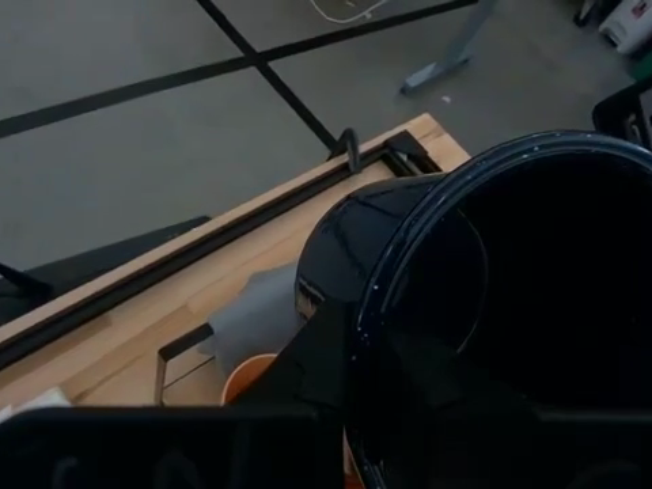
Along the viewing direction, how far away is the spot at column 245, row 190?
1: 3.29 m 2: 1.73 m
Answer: 2
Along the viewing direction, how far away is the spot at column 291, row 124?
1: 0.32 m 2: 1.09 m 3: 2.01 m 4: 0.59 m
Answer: 3
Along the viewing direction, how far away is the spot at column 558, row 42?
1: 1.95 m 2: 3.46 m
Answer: 2
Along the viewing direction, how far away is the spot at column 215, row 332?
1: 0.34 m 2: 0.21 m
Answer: 1
